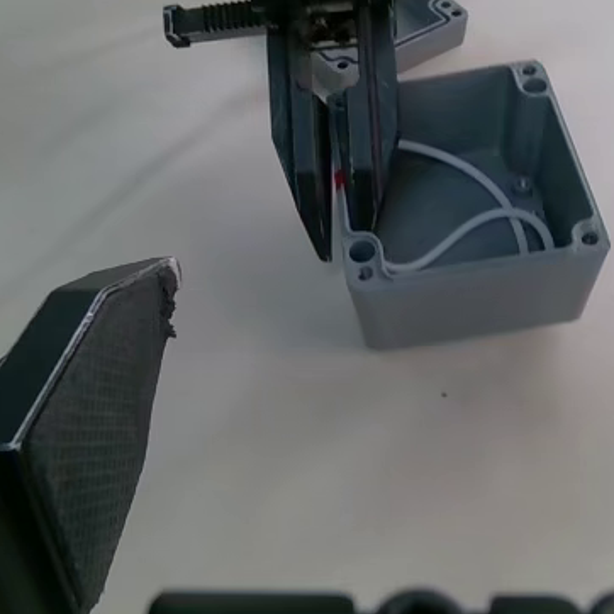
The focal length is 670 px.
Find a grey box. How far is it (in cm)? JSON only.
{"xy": [494, 116], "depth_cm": 22.5}
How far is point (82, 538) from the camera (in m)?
0.069
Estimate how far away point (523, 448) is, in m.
0.192
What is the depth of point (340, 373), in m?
0.210
